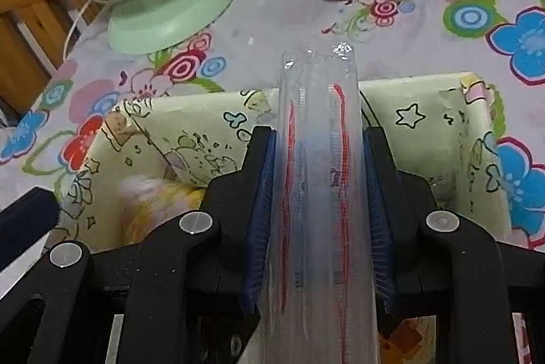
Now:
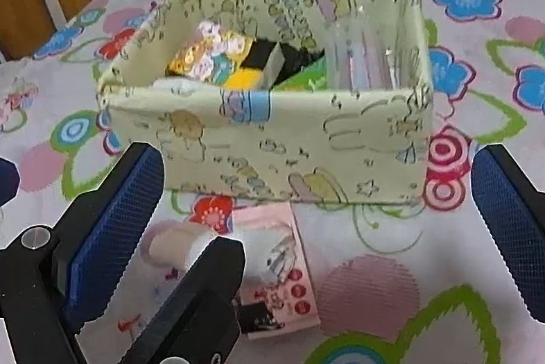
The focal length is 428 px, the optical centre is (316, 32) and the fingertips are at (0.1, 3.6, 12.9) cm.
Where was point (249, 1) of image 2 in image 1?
[214, 137]
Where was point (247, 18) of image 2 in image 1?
[218, 156]
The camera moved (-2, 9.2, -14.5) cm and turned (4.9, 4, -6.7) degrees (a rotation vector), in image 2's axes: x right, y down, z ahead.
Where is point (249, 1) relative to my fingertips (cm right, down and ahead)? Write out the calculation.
In image 1: (214, 137)
Lens distortion: small
Corrected for the turn = (214, 137) rotated by (-4.9, -4, 6.7) degrees = (165, 164)
Shift in y = 164 − 1 = 163 px
Pixels from centre = 164 − 32 = 132 px
Depth = (focal length × move down − pixels from centre × move ahead) / shift = (428 × 9.2 − 132 × (-14.5)) / 163 = (3937.6 − (-1914)) / 163 = 5851.6 / 163 = 35.9 cm
Right of the camera = (x − centre x) × depth / focal length = (249 − 316) × 35.9 / 428 = -5.6 cm
Down from the camera = (y − centre y) × depth / focal length = (1 − 32) × 35.9 / 428 = -2.6 cm
From the fingertips = (right, down, depth) − fingertips = (-5.6, -2.6, 35.9) − (0.1, 3.6, 12.9) = (-5.7, -6.2, 23.0) cm
Would the fingertips close on that exact spot? no
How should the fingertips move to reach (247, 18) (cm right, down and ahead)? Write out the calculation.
In image 1: (218, 156)
Lens distortion: small
Corrected for the turn = (218, 156) rotated by (-4.9, -4, 6.7) degrees = (166, 185)
Shift in y = 185 − 18 = 167 px
Pixels from centre = 185 − 32 = 153 px
Depth = (focal length × move down − pixels from centre × move ahead) / shift = (428 × 9.2 − 153 × (-14.5)) / 167 = (3937.6 − (-2218.5)) / 167 = 6156.1 / 167 = 36.9 cm
Right of the camera = (x − centre x) × depth / focal length = (247 − 316) × 36.9 / 428 = -5.9 cm
Down from the camera = (y − centre y) × depth / focal length = (18 − 32) × 36.9 / 428 = -1.2 cm
From the fingertips = (right, down, depth) − fingertips = (-5.9, -1.2, 36.9) − (0.1, 3.6, 12.9) = (-6.0, -4.8, 24.0) cm
Would the fingertips close on that exact spot? no
